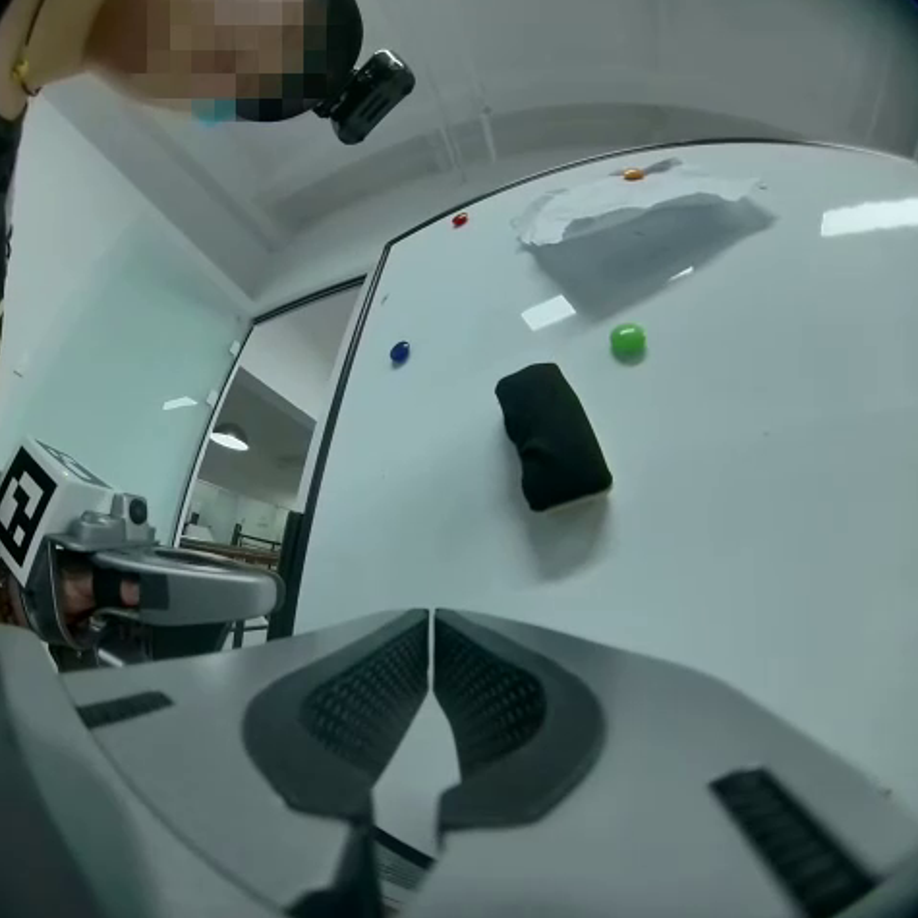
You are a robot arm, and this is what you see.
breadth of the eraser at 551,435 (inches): 2.1
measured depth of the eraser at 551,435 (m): 0.180
